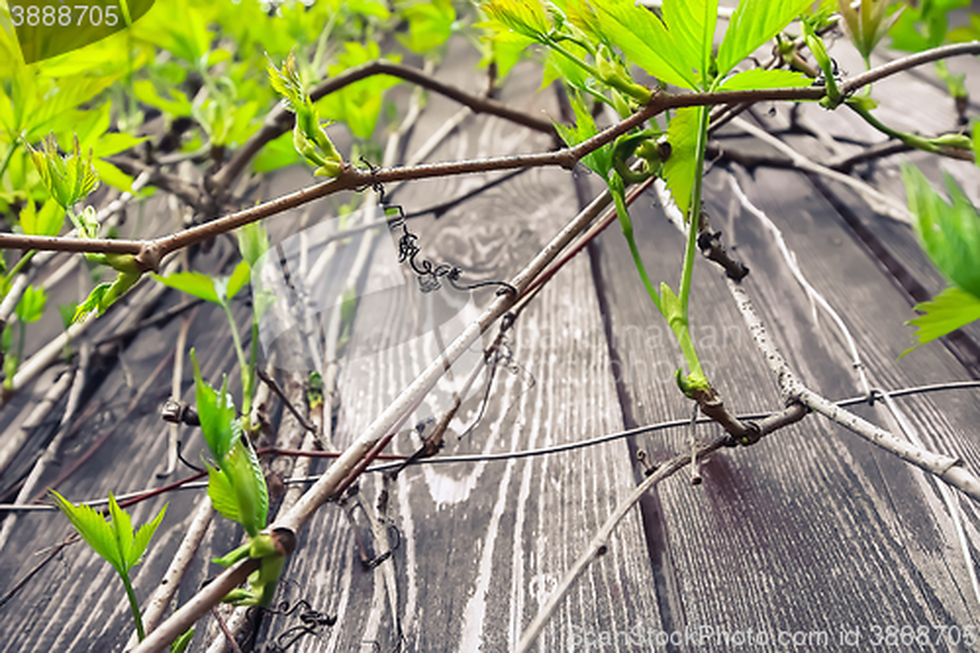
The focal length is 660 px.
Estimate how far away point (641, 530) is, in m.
0.30
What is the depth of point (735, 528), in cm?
29.2
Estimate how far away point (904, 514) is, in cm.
28.6
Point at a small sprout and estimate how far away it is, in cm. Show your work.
Position in the image: (112, 542)
Edges: (53, 491), (144, 638)
Apparent size = sqrt((144 - 53)^2 + (638 - 491)^2) = 173 px
Real size: about 6.2 cm
Depth = focal length * real size / apparent size = 660 * 6.2 / 173 = 23.7 cm
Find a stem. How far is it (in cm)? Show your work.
Position in the image: (634, 244)
Edges: (612, 185), (661, 312)
Apparent size = sqrt((661 - 612)^2 + (312 - 185)^2) = 136 px
Real size: about 5.1 cm
Depth = focal length * real size / apparent size = 660 * 5.1 / 136 = 24.7 cm
